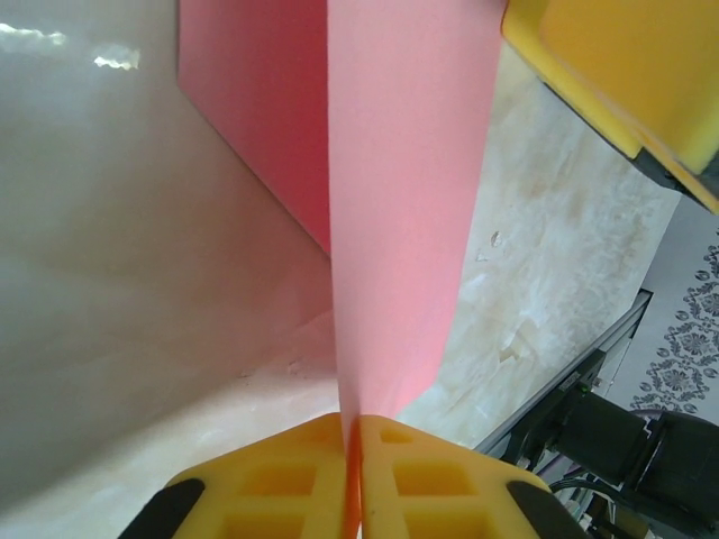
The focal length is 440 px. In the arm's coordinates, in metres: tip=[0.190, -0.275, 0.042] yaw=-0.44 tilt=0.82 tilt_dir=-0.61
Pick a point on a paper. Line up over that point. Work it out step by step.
Paper: at (404, 225)
Where the gripper would land: (271, 365)
Gap right in the image: about 0.040 m
Gap up in the image: about 0.028 m
Image right, in the arm's axes = (cos(yaw), sin(yaw)) = (cos(-0.44), sin(-0.44)) = (0.905, -0.426)
Image up, in the arm's axes = (-sin(yaw), cos(yaw)) = (0.426, 0.905)
Move = gap right * image right + gap up * image up = 0.040 * (0.905, -0.426) + 0.028 * (0.426, 0.905) = (0.048, 0.008) m
New position = tip + move = (0.190, -0.275) + (0.048, 0.008) = (0.238, -0.267) m
Distance to move = sqrt(0.048^2 + 0.008^2) = 0.049 m
Lined up before moving (within 0.02 m)? 0.049 >= 0.02, so no
